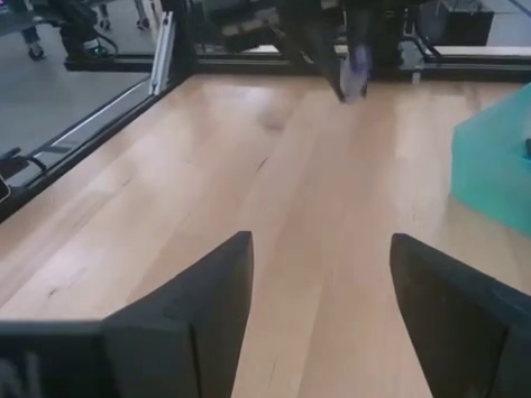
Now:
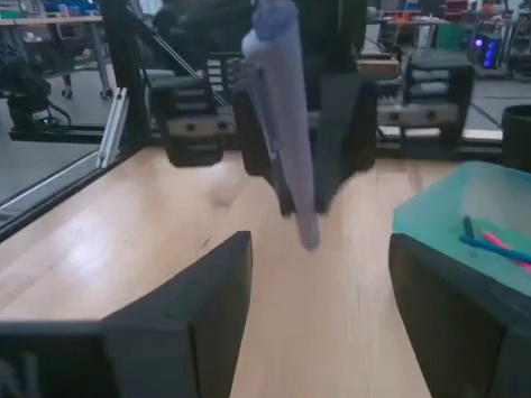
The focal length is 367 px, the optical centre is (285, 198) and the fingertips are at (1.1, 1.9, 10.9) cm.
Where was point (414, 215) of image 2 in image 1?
[475, 135]
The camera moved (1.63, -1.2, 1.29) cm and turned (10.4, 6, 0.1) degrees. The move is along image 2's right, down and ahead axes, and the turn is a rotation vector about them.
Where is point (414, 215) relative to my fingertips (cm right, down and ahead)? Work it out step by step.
Same point in image 1: (475, 135)
Lens distortion: small
Corrected for the turn = (475, 135) rotated by (-10.4, -6, -0.1) degrees = (426, 203)
Shift in x = 426 - 414 = 12 px
Pixels from centre = 426 - 285 = 141 px
Depth = (focal length * move right - pixels from centre * move ahead) / shift = (367 * 1.63 - 141 * 1.29) / 12 = (598.21 - 181.89) / 12 = 416.32 / 12 = 34.7 cm
Right of the camera = (x - centre x) * depth / focal length = (414 - 285) * 34.7 / 367 = 12.2 cm
Down from the camera = (y - centre y) * depth / focal length = (215 - 198) * 34.7 / 367 = 1.6 cm
Offset = (right, down, depth) - fingertips = (12.2, 1.6, 34.7) - (1.1, 1.9, 10.9) = (11.1, -0.3, 23.8) cm
Would the fingertips close on that exact spot? no
